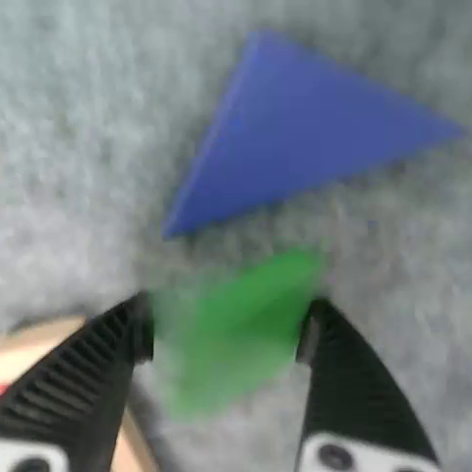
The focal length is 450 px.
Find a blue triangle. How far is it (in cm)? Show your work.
Location: (302, 123)
Edges: (260, 32), (315, 187)
Size in pixels = √((315 - 260)² + (187 - 32)²) = 164 px
Physical size ≈ 3.3 cm
Depth = focal length × physical size / size in pixels = 450 × 3.3 / 164 = 9.1 cm
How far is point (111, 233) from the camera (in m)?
0.112
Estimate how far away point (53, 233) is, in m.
0.113
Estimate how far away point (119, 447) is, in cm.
13.2
